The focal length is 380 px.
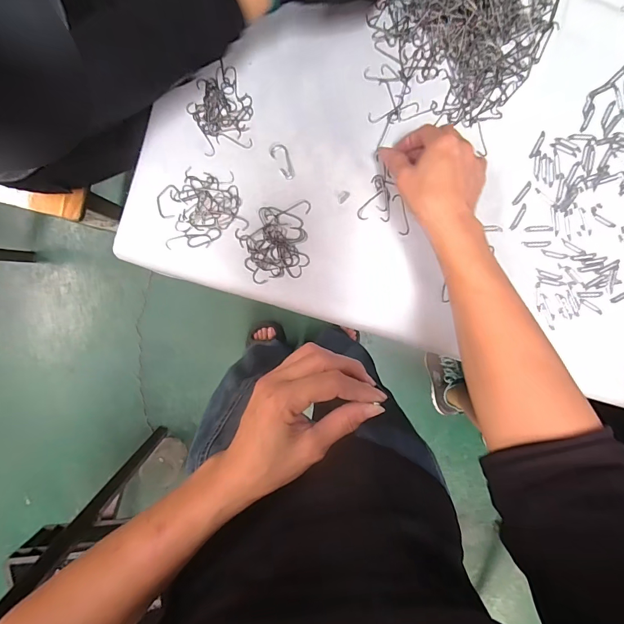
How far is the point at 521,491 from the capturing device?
10.30 inches

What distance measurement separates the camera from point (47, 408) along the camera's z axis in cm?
135.8

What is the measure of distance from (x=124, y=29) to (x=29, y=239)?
90.1 cm

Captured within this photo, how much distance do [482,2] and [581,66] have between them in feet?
0.438

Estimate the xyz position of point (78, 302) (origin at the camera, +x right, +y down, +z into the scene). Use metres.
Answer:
(-0.719, -0.029, 1.167)

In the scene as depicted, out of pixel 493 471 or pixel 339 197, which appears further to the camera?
pixel 339 197

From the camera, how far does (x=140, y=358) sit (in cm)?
117.6

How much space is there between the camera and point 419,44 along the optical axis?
40.7 centimetres

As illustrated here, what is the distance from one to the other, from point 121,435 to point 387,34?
1.241m

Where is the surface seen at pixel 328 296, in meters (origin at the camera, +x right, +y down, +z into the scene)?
(0.018, -0.017, 0.426)

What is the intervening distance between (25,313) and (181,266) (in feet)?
3.511

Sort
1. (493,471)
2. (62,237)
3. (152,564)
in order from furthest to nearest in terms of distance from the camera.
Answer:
(62,237) → (493,471) → (152,564)

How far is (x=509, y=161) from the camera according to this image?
423mm

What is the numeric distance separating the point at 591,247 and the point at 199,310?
1048 millimetres

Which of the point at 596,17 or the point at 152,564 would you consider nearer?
the point at 152,564

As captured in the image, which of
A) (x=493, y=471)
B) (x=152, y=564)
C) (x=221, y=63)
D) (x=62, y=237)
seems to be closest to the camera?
(x=152, y=564)

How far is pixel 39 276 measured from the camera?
1.148m

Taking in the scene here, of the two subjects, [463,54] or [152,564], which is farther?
[463,54]

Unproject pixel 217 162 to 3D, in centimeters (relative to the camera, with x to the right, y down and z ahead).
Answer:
(-10.2, -16.1, 40.7)

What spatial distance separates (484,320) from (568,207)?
0.804 feet

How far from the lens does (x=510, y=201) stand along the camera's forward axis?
0.426 metres

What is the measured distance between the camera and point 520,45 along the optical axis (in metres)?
0.412

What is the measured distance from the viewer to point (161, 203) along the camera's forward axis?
0.405 meters
